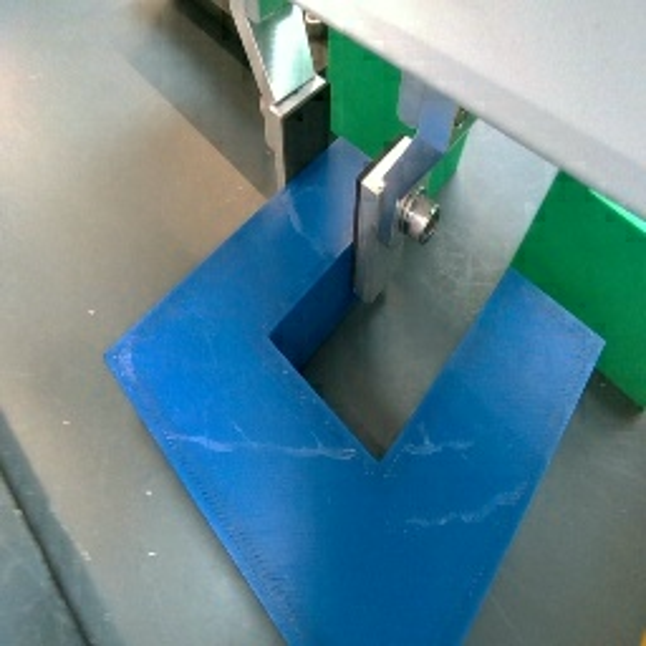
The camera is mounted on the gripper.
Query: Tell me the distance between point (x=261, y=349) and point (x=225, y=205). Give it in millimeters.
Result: roughly 82 mm
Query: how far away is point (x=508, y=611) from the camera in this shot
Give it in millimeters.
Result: roughly 113 mm
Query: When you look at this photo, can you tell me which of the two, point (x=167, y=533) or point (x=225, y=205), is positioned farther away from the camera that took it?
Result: point (x=225, y=205)
